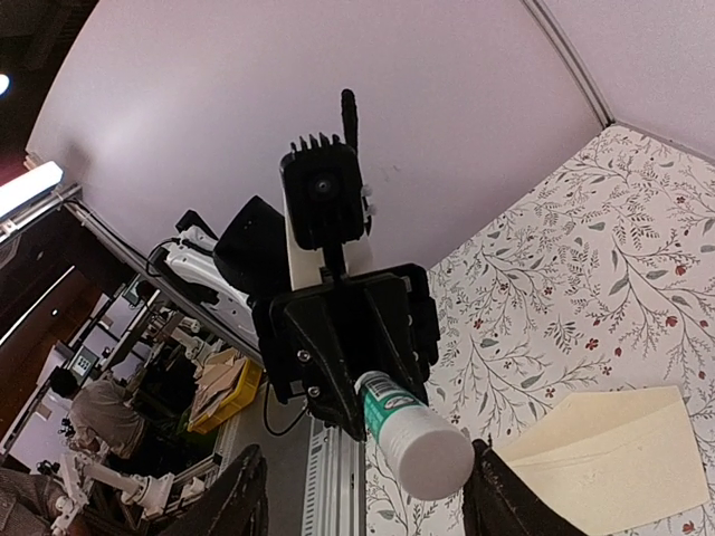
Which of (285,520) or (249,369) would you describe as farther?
(249,369)

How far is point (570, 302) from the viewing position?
0.470 meters

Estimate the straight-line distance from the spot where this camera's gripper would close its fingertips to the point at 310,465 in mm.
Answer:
634

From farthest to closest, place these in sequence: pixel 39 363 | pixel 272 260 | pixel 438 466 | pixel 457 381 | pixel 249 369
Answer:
pixel 39 363
pixel 249 369
pixel 457 381
pixel 272 260
pixel 438 466

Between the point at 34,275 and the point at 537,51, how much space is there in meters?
5.368

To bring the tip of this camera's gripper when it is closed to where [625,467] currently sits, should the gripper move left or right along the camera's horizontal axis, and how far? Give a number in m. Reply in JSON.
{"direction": "right", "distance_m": 0.260}

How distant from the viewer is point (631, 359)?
345mm

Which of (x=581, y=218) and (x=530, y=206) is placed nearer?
(x=581, y=218)

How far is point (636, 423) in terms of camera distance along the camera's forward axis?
0.293 m

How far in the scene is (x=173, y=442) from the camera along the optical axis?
290.0 centimetres

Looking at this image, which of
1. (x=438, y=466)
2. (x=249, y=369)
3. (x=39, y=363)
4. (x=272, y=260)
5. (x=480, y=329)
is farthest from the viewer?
(x=39, y=363)

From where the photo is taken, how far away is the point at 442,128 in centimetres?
70.8

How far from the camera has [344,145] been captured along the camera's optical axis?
0.561ft

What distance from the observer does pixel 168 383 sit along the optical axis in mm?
3533

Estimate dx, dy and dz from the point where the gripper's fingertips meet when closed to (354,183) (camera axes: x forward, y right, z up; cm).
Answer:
(8.3, -0.3, 9.1)

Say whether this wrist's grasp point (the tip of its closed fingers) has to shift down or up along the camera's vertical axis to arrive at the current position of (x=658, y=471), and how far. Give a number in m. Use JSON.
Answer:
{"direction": "down", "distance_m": 0.141}

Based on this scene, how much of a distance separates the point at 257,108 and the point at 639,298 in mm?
706

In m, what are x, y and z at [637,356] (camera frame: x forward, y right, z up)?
(0.341, 0.313, -0.102)

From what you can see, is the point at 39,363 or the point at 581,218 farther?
the point at 39,363

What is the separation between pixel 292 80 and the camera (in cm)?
65.3

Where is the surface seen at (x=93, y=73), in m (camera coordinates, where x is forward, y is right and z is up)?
(0.604, -0.566, 0.411)

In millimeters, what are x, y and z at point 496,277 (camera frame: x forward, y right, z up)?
(627, 237, -20)

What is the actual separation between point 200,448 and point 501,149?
303.1cm

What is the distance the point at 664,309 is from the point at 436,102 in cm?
53.9

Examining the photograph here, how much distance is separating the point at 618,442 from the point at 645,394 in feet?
0.188

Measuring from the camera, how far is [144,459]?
8.651 feet

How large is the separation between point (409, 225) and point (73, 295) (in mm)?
5045
